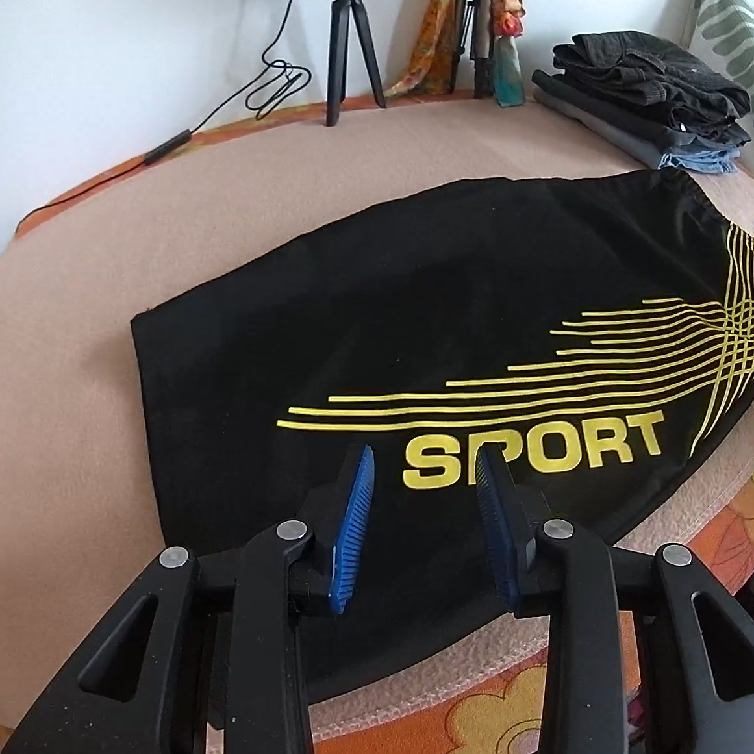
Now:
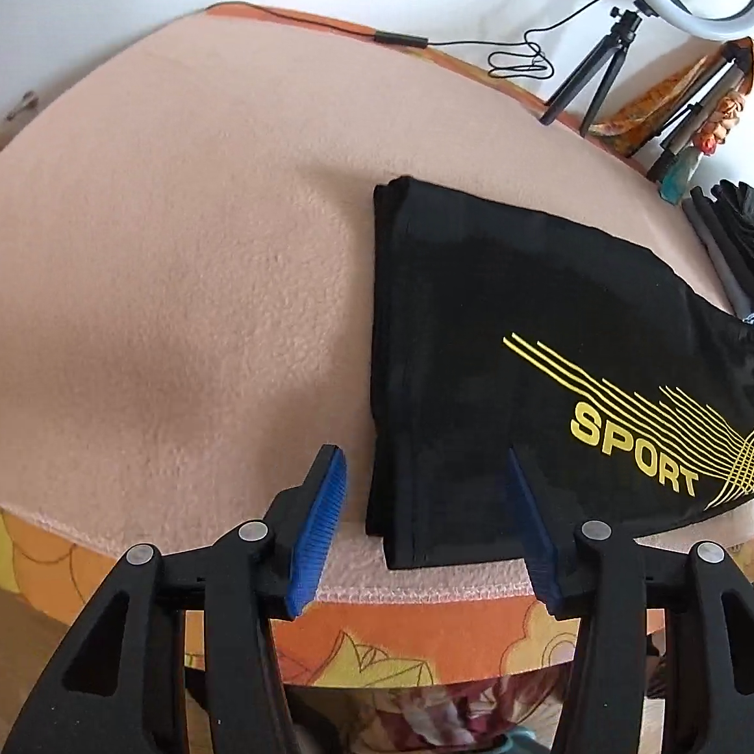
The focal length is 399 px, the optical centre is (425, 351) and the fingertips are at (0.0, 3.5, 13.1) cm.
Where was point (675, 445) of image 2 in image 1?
[608, 392]
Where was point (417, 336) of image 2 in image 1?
[186, 478]
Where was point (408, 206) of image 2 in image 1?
[144, 348]
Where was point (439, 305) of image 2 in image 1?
[200, 431]
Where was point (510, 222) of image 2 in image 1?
[264, 277]
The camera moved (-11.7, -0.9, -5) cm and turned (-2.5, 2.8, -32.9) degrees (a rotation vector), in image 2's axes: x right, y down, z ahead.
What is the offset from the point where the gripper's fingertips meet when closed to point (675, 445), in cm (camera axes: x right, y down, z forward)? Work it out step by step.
Match in image 1: (608, 392)
Lens distortion: too large to triangulate
Depth by eye ≈ 23.2 cm
Right of the camera ≈ 17.4 cm
Down from the camera ≈ 6.5 cm
From the fingertips = (right, down, depth) − fingertips = (17.4, 6.5, 23.2) − (0.0, 3.5, 13.1) = (17.4, 3.0, 10.1) cm
Between the fingers? no
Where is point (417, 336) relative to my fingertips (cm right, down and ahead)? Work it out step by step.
Match in image 1: (186, 478)
Lens distortion: too large to triangulate
Depth by eye ≈ 18.7 cm
Right of the camera = (x − centre x) × depth ÷ focal length = (417 − 425) × 18.7 ÷ 399 = -0.4 cm
Down from the camera = (y − centre y) × depth ÷ focal length = (336 − 351) × 18.7 ÷ 399 = -0.7 cm
From the fingertips = (right, down, depth) − fingertips = (-0.4, -0.7, 18.7) − (0.0, 3.5, 13.1) = (-0.4, -4.2, 5.6) cm
Between the fingers? no
